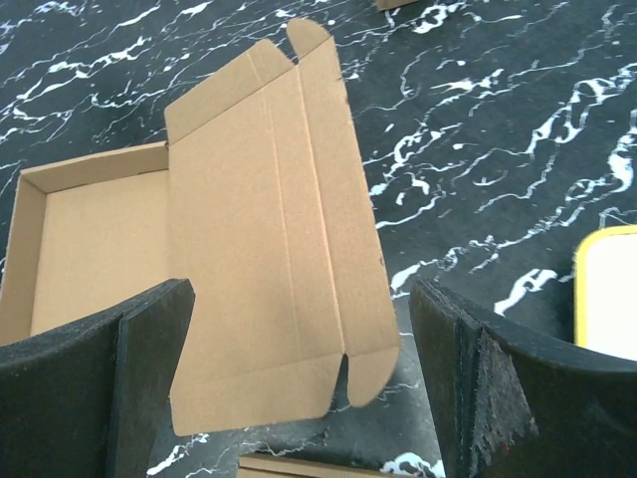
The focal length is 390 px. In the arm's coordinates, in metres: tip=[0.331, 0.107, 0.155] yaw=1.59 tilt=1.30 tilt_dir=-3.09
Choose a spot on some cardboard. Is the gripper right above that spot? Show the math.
Cardboard: pixel (251, 208)
Going straight down, the gripper lands at: (318, 323)
Gap right in the picture: about -0.043 m
Gap up in the picture: about 0.079 m
Picture right, in the arm's axes = (cos(yaw), sin(yaw)) = (cos(1.59), sin(1.59)) = (-0.019, 1.000)
Picture up, in the arm's axes = (-sin(yaw), cos(yaw)) = (-1.000, -0.019)
Move = gap right * picture right + gap up * picture up = -0.043 * (-0.019, 1.000) + 0.079 * (-1.000, -0.019) = (-0.078, -0.045) m
Goal = tip + move = (0.331, 0.107) + (-0.078, -0.045) = (0.253, 0.062) m
Distance to move = sqrt((-0.078)^2 + (-0.045)^2) = 0.090 m
Lined up (within 0.02 m)? 0.090 >= 0.02, so no
